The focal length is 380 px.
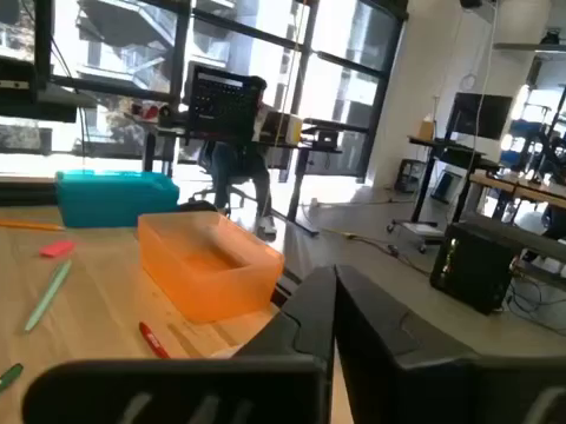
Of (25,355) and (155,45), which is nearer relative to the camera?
(25,355)

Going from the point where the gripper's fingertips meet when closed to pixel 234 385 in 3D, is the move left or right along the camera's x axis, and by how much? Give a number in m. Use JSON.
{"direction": "left", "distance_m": 0.020}

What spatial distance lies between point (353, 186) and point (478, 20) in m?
2.641

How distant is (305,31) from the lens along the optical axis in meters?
4.183

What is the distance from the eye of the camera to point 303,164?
3568 millimetres

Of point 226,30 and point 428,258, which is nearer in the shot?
point 428,258

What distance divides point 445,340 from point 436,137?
3767 millimetres

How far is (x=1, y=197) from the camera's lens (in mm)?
643

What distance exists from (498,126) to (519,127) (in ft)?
4.955

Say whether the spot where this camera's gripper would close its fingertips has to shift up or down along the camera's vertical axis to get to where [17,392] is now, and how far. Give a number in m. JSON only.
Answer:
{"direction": "down", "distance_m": 0.121}

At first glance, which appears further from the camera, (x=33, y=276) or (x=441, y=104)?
(x=441, y=104)

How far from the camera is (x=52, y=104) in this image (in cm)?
97.4

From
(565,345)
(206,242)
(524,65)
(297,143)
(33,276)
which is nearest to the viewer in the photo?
(33,276)

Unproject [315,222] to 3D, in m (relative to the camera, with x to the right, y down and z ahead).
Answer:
(0.327, 0.098, 3.772)

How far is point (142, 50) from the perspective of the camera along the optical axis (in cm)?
343.0

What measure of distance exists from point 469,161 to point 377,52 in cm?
227.1

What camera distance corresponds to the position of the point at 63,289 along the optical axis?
44.7 cm

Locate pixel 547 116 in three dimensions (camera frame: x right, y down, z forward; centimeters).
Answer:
(321.8, -116.9, 445.1)

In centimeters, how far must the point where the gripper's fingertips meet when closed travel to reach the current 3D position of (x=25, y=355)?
35.0

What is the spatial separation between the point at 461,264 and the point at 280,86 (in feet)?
8.882

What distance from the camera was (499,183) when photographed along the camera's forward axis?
2625 millimetres

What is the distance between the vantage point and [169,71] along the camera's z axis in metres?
3.600

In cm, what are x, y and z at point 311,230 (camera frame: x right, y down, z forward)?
(27.1, 16.7, 349.7)

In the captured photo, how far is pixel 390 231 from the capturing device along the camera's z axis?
3.960 metres

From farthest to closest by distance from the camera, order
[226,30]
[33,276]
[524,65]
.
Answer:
[524,65], [226,30], [33,276]

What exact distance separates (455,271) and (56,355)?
2.763 metres

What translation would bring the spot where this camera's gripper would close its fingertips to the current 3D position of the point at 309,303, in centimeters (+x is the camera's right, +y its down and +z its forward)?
(-1.0, 0.0, -3.0)
